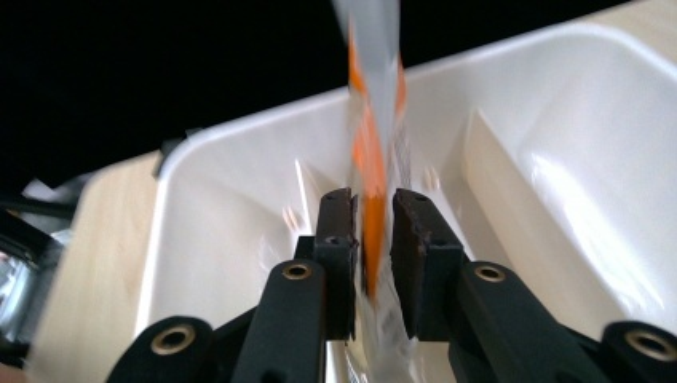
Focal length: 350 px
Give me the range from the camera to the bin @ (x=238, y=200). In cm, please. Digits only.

21.8

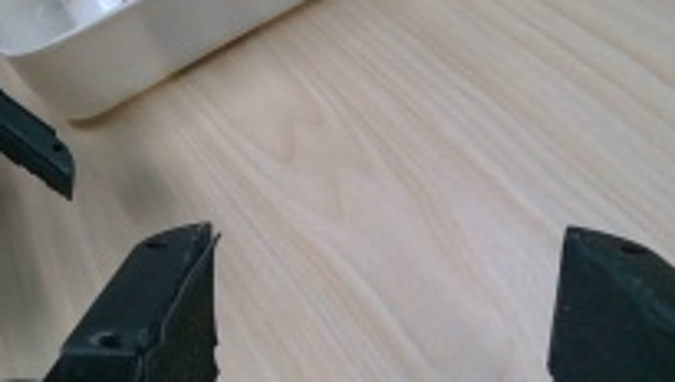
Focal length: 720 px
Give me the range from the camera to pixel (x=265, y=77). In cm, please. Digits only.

33.7

